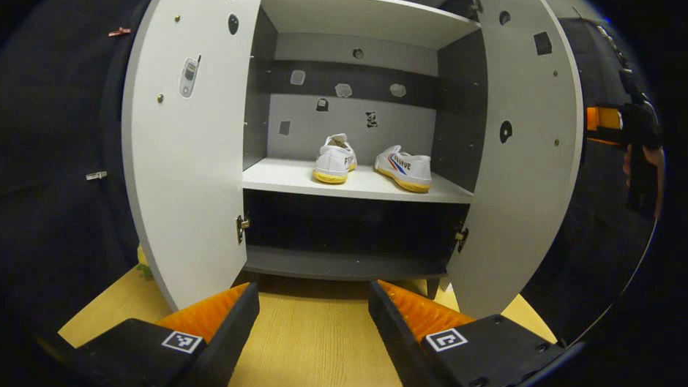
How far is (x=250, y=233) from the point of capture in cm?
54.3

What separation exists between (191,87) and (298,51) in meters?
0.50

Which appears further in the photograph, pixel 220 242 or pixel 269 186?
pixel 269 186

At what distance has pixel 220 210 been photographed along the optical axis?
1.028 ft

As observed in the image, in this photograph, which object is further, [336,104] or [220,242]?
[336,104]

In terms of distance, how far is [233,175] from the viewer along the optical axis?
0.35 m

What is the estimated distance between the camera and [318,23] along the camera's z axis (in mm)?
459

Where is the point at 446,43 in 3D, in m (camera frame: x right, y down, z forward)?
(0.310, -0.458, 0.478)

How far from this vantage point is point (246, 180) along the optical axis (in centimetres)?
40.1

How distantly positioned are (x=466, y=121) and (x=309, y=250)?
485 mm

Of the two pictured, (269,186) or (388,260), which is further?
(388,260)

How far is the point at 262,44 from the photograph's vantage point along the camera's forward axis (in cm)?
40.8

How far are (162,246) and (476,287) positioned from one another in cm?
47.1

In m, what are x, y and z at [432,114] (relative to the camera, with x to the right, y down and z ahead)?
(0.268, -0.256, 0.621)

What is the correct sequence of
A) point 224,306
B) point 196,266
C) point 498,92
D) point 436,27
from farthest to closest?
point 436,27
point 498,92
point 196,266
point 224,306

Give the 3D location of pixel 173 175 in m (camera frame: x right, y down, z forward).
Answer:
(-0.169, -0.018, 0.187)

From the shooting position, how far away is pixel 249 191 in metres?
0.46

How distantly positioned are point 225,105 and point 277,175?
8.14 inches

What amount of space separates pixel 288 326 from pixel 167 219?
371mm

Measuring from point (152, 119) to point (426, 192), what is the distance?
1.430 ft

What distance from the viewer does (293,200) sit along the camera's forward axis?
0.68 metres

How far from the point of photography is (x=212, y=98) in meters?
0.23

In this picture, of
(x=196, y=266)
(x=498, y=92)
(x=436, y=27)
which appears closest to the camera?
(x=196, y=266)
